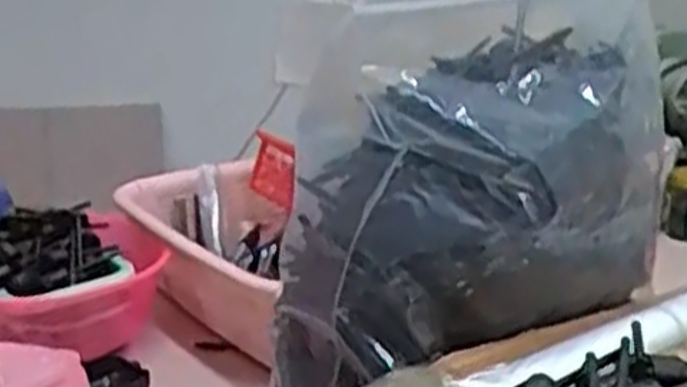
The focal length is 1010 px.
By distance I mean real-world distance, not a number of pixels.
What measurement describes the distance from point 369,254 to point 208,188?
0.448 m

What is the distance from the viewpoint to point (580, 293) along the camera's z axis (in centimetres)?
48.9

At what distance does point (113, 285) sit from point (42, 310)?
0.165ft

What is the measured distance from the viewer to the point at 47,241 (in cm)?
75.8

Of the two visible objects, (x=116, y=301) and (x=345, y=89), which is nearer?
(x=345, y=89)

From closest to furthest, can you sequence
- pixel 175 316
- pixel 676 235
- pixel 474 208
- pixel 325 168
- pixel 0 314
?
1. pixel 474 208
2. pixel 325 168
3. pixel 0 314
4. pixel 175 316
5. pixel 676 235

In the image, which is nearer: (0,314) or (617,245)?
(617,245)

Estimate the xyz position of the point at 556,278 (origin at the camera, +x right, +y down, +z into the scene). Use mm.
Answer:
(101, 41, 478)

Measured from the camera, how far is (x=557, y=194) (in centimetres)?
46.9

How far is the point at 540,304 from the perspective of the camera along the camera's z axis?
1.580ft

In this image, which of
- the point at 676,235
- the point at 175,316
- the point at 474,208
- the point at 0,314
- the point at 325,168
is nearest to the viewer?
the point at 474,208

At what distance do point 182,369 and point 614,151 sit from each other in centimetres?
39.4

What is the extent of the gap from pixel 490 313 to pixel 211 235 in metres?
0.526

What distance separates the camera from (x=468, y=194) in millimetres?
473

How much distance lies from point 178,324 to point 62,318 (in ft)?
0.589

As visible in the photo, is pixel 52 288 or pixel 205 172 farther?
pixel 205 172

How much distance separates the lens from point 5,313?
0.700 metres

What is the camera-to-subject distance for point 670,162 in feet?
3.305

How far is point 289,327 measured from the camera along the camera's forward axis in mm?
531

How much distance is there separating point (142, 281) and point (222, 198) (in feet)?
0.638

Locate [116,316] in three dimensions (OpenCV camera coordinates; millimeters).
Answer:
(-165, 89, 745)

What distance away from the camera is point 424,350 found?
18.98 inches

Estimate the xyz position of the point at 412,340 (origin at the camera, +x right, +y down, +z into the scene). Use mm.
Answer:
(33, 70, 479)
